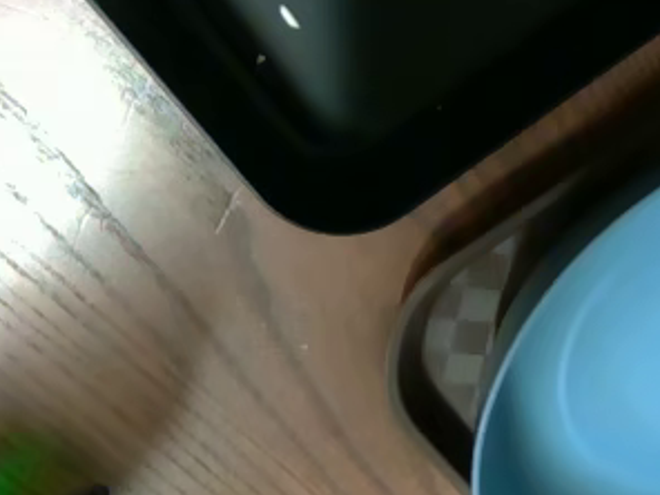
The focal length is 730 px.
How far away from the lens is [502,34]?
20.2 centimetres

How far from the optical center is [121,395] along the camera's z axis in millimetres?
245

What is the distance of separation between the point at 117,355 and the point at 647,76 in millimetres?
186

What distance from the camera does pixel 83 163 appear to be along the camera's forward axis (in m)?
0.22

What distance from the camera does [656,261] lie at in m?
0.23

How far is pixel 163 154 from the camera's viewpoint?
215mm

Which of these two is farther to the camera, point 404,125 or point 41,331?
point 41,331

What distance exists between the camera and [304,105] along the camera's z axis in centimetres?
20.8

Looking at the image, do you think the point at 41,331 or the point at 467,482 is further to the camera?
the point at 467,482

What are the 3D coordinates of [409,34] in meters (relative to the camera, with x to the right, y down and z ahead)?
(0.023, -0.059, 0.202)

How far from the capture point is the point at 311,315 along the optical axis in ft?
0.78

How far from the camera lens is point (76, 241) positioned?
22.4cm

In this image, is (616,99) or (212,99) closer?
(212,99)

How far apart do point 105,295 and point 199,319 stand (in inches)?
1.10

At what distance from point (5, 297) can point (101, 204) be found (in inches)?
1.63

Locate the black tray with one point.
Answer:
(473, 63)

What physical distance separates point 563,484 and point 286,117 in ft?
0.54

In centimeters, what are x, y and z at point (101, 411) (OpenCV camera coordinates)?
(-7.2, 5.3, 24.7)
